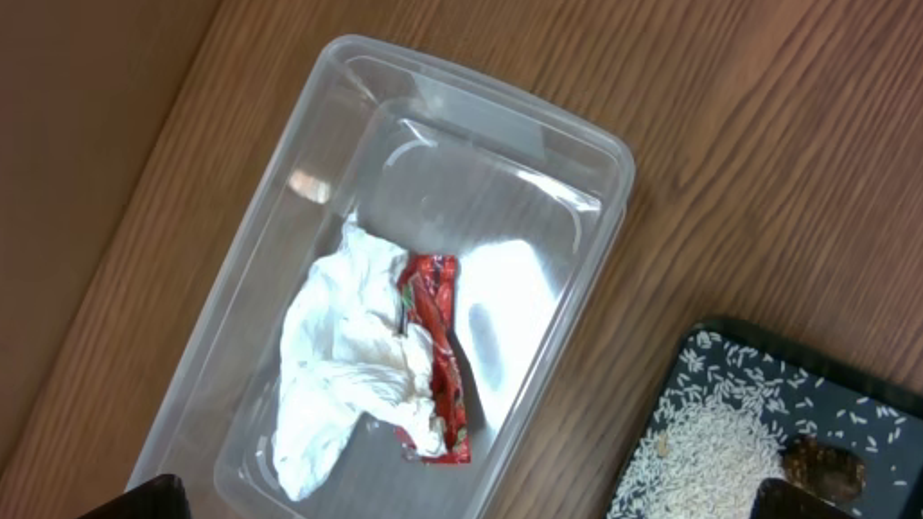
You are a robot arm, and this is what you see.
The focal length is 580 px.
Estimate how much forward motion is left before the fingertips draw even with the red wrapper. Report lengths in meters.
about 0.285m
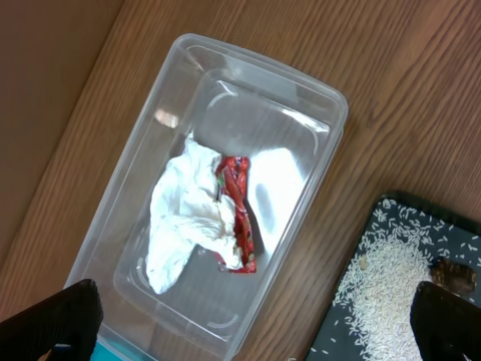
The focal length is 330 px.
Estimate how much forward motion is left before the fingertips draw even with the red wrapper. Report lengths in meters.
about 0.285m
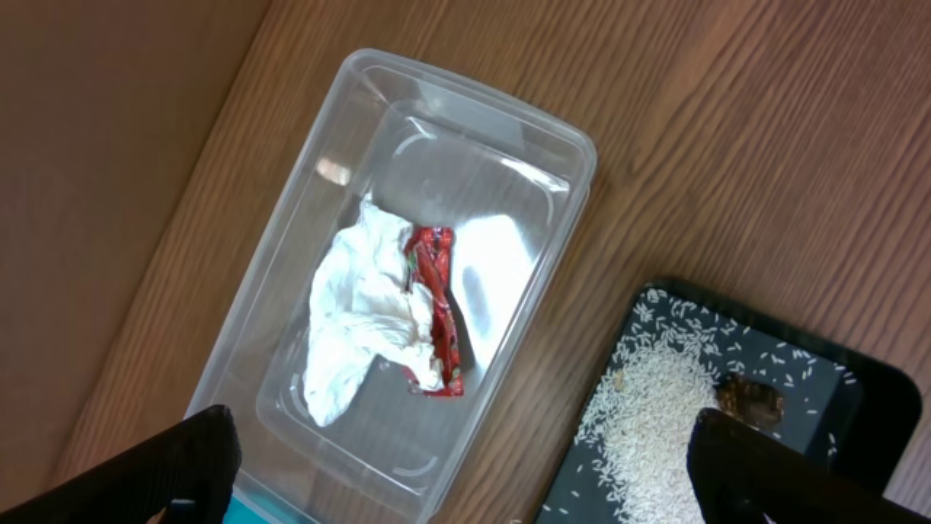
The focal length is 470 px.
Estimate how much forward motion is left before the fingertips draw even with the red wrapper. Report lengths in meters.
about 0.285m
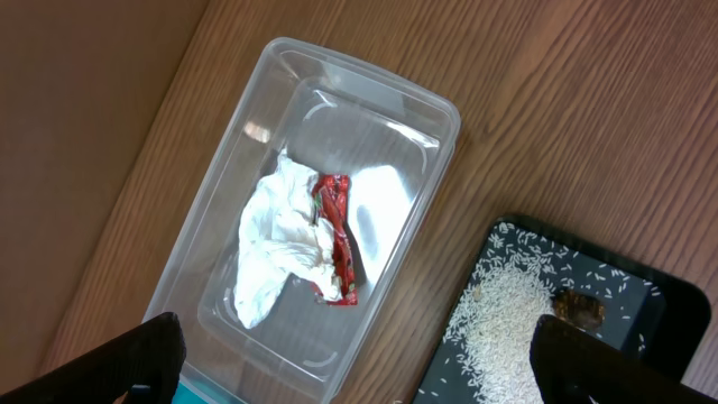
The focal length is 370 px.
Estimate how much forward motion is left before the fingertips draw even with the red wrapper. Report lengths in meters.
about 0.285m
